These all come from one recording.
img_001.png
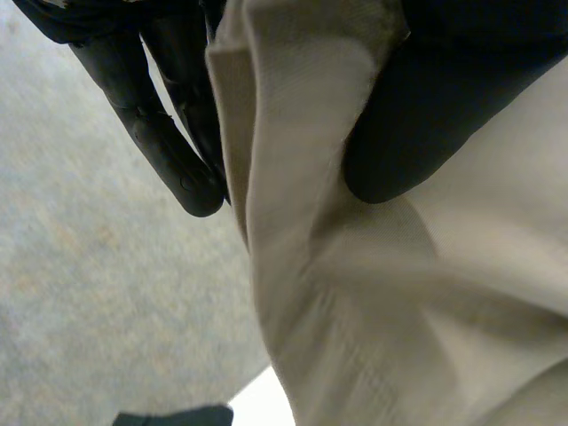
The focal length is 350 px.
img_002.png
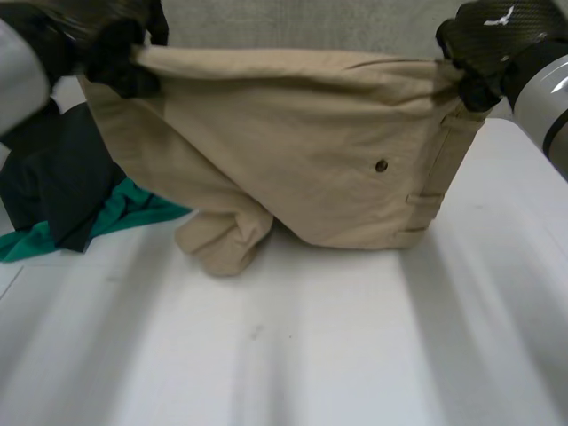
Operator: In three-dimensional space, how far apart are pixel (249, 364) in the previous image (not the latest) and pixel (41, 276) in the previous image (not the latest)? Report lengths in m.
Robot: 0.413 m
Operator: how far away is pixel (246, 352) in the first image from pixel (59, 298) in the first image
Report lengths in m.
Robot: 0.359 m
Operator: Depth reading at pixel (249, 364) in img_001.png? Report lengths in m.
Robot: 0.713 m
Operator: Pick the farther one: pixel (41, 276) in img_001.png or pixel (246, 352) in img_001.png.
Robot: Pixel (246, 352) in img_001.png
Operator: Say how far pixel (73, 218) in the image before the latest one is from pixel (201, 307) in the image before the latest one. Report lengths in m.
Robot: 0.278 m
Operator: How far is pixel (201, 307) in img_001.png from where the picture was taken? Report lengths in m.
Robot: 0.679 m
